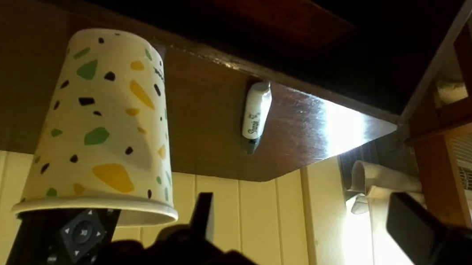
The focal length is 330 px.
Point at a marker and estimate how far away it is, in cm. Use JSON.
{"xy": [258, 110], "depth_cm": 27.6}
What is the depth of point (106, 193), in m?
0.16
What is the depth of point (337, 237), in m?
0.66
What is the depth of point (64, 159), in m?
0.16
